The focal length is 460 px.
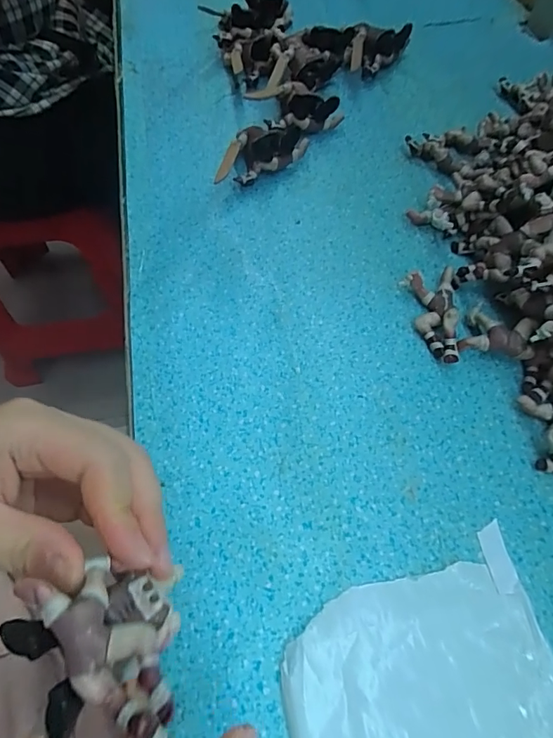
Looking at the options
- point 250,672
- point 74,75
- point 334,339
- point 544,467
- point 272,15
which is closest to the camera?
point 250,672

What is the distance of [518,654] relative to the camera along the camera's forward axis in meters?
0.21

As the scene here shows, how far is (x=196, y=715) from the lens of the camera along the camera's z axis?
0.670 ft

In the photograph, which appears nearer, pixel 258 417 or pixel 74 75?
pixel 258 417

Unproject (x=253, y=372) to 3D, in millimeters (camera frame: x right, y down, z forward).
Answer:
(-14, 1, 274)

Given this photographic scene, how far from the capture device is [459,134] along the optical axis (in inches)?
13.47

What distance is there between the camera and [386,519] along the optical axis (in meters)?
0.24

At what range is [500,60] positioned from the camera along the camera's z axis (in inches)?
16.43

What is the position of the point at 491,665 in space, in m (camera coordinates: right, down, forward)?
(0.091, 0.126, 0.211)

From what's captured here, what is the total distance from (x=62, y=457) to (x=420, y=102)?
399 mm

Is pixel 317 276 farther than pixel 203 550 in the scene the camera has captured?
Yes

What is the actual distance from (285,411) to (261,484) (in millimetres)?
42

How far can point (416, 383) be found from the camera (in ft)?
0.89

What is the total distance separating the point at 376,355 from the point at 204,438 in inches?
4.39

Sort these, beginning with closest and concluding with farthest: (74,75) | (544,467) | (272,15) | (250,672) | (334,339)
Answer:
(250,672) < (544,467) < (334,339) < (272,15) < (74,75)

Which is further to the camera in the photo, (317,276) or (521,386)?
(317,276)

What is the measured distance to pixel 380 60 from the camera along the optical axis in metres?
0.40

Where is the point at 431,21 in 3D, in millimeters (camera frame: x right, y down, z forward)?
(153, -345, 442)

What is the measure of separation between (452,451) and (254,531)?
113mm

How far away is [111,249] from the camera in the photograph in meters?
0.74

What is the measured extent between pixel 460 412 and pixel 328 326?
0.09 meters

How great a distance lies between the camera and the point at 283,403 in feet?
0.87

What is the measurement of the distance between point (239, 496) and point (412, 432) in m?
0.10
